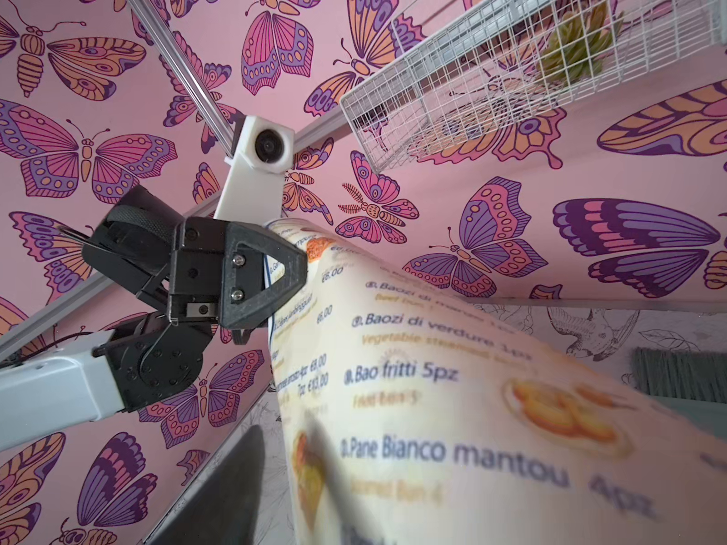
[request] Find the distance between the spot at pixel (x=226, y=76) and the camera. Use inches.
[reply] about 25.4 inches
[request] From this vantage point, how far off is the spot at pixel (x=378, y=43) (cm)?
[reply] about 44.0 centimeters
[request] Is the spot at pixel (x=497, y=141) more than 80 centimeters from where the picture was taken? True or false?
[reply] false
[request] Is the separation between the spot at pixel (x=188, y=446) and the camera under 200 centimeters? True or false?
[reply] true
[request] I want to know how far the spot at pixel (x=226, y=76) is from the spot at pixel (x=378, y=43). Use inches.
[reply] about 15.3 inches
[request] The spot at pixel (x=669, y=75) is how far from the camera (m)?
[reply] about 0.314 meters
